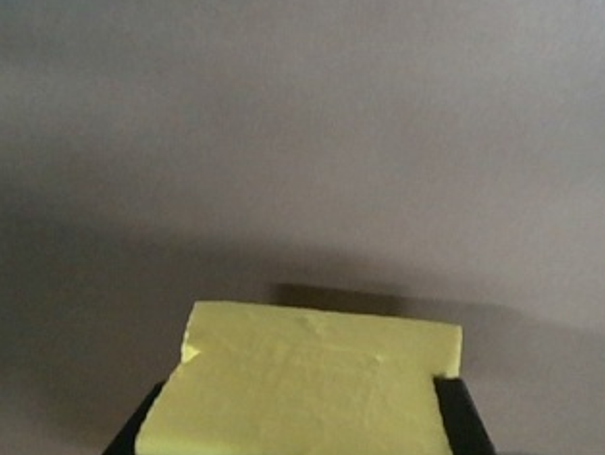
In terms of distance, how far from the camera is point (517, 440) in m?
0.21

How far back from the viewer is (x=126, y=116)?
0.19 metres

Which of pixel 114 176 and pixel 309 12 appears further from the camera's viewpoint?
pixel 114 176

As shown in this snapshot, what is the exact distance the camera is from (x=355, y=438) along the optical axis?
133 mm

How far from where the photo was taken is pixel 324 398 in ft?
0.47

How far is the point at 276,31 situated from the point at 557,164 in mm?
78

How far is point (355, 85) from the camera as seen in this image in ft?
0.60

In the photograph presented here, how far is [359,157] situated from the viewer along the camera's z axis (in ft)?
0.62

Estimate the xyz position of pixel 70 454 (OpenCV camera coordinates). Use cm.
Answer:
(-6.7, 6.5, 23.2)

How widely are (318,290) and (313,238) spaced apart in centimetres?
1.5

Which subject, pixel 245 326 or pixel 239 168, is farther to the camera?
pixel 239 168

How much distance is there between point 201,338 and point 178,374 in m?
0.01

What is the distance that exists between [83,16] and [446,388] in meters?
0.12

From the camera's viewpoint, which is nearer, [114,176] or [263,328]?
[263,328]

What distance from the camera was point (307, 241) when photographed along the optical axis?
0.20m

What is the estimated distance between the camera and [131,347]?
0.22 m

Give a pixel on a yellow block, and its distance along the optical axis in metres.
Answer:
(307,444), 0.131 metres

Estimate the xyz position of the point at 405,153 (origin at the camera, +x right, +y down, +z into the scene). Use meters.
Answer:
(0.026, -0.019, 0.187)
